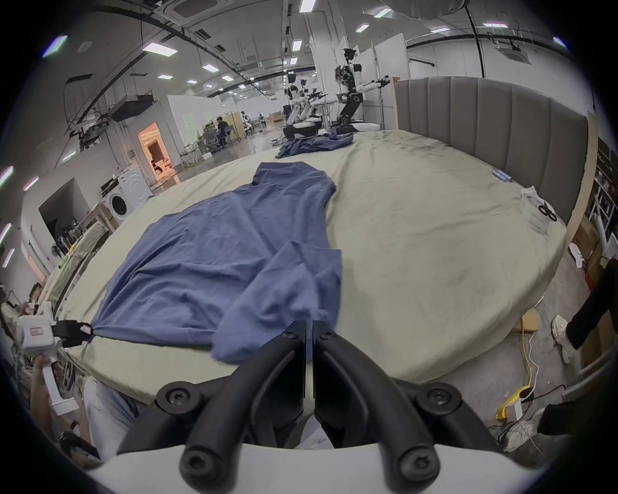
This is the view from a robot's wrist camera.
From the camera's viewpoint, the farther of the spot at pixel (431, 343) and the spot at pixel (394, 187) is the spot at pixel (394, 187).
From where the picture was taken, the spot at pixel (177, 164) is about 558 centimeters away.
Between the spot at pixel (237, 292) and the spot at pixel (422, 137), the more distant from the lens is the spot at pixel (422, 137).
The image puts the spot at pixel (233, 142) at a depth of 608 centimeters.
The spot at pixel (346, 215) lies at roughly 31 centimeters from the camera.
